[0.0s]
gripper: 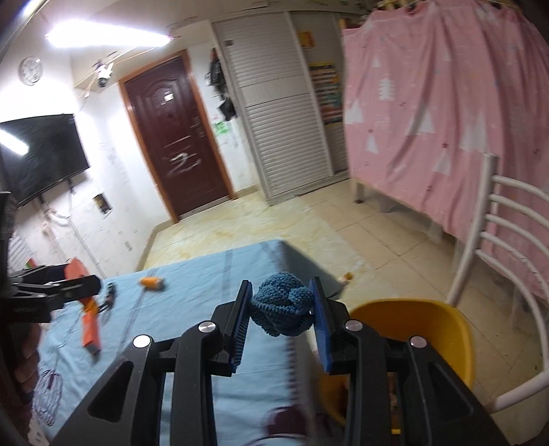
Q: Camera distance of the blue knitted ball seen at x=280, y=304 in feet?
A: 0.3 ft
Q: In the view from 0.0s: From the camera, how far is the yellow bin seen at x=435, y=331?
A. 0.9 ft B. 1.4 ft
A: A
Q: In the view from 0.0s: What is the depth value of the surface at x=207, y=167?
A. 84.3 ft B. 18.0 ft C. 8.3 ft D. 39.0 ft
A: C
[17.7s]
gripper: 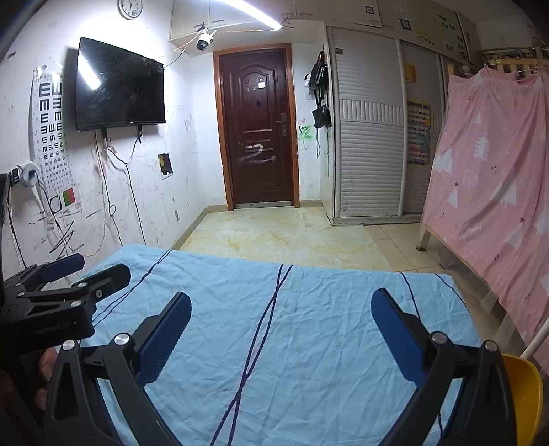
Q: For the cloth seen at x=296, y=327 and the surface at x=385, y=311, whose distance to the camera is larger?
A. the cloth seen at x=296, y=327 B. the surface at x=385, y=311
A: A
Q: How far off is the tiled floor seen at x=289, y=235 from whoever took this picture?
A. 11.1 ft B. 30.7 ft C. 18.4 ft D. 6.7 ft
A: D
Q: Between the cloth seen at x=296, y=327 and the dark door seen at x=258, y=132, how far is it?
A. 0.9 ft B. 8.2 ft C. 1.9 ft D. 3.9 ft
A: B
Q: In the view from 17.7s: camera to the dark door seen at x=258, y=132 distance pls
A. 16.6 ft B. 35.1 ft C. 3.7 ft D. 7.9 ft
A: D
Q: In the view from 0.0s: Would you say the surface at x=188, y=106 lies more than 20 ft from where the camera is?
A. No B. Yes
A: A
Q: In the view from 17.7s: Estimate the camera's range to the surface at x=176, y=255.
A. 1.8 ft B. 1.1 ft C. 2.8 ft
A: B
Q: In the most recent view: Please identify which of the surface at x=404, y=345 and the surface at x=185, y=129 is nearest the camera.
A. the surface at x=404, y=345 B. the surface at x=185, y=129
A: A
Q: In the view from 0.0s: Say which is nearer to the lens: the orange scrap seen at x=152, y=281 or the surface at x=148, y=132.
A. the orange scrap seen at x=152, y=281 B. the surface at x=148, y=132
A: A
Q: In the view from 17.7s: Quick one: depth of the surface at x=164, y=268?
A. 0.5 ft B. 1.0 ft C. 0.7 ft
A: B
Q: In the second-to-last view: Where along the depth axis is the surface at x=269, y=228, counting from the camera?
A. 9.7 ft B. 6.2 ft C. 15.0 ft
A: B
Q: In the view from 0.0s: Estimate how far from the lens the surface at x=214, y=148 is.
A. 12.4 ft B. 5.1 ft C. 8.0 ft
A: C
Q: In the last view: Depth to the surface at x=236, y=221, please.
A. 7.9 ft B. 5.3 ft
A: A
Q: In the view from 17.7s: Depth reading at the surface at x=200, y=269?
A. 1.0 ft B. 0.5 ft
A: A
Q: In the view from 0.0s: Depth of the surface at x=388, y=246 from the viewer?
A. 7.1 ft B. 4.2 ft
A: B
